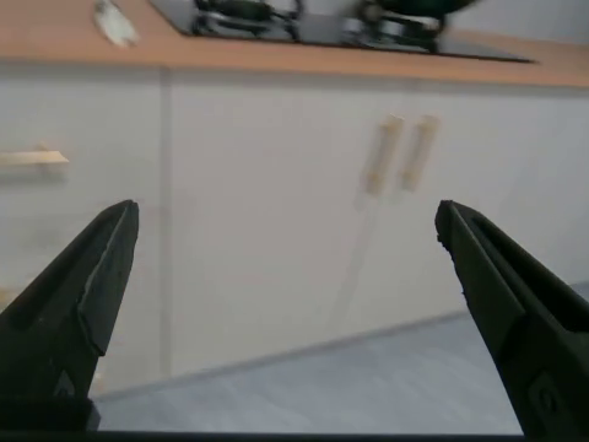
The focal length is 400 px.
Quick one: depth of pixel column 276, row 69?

Roughly 57.8 cm.

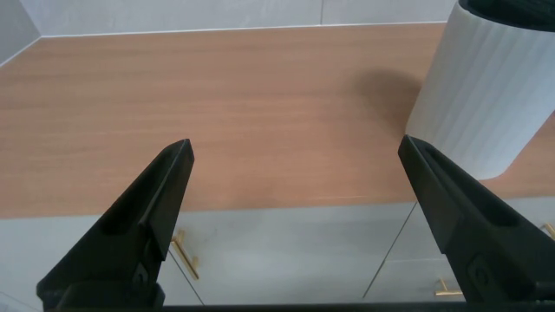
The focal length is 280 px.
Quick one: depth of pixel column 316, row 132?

Roughly 43.5 cm.

